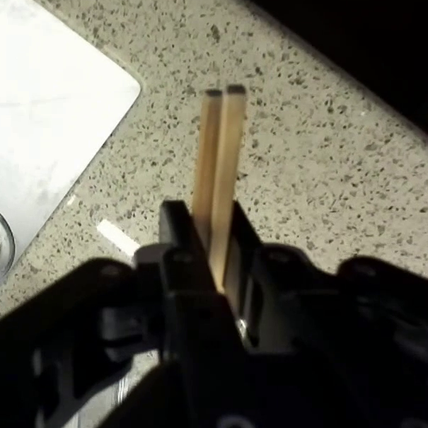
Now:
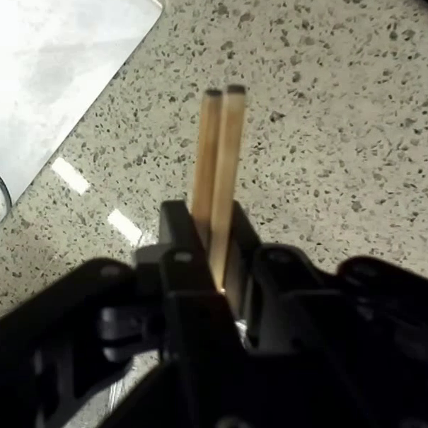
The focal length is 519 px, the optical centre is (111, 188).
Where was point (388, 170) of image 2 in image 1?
[333, 216]
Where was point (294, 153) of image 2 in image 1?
[257, 204]
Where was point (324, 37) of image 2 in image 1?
[275, 112]
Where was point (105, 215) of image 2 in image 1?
hidden
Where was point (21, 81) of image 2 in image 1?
[14, 128]
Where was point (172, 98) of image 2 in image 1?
[153, 163]
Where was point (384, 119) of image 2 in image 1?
[328, 176]
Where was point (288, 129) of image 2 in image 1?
[251, 186]
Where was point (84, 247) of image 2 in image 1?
hidden
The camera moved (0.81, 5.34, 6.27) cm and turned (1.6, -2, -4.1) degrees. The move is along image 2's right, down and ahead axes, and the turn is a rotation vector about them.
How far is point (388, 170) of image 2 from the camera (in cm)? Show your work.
In image 1: (333, 216)
Lens distortion: small
Without the rotation = (333, 216) rotated by (-1.6, 2, 4.1) degrees = (352, 248)
Shift in y = 248 - 170 = 78 px
Pixels from centre = 248 - 188 = 60 px
Depth = (focal length * move down - pixels from centre * move ahead) / shift = (519 * 5.34 - 60 * 6.27) / 78 = (2771.46 - 376.2) / 78 = 2395.26 / 78 = 30.7 cm
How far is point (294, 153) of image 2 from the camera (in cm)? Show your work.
In image 1: (257, 204)
Lens distortion: small
Without the rotation = (257, 204) rotated by (-1.6, 2, 4.1) degrees = (275, 230)
Shift in y = 230 - 153 = 77 px
Pixels from centre = 230 - 188 = 42 px
Depth = (focal length * move down - pixels from centre * move ahead) / shift = (519 * 5.34 - 42 * 6.27) / 77 = (2771.46 - 263.34) / 77 = 2508.12 / 77 = 32.6 cm
